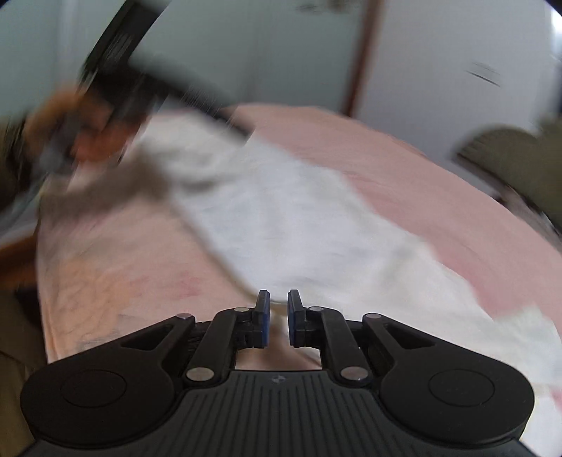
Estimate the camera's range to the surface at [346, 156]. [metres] I'd say 0.462 metres.
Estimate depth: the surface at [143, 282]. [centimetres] Approximately 19.3 centimetres.
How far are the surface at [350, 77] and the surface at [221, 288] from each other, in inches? Close to 72.7 inches.
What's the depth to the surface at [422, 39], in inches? 43.3 inches from the camera.
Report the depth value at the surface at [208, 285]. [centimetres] I'd estimate 20.2 centimetres.
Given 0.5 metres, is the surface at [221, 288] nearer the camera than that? Yep.
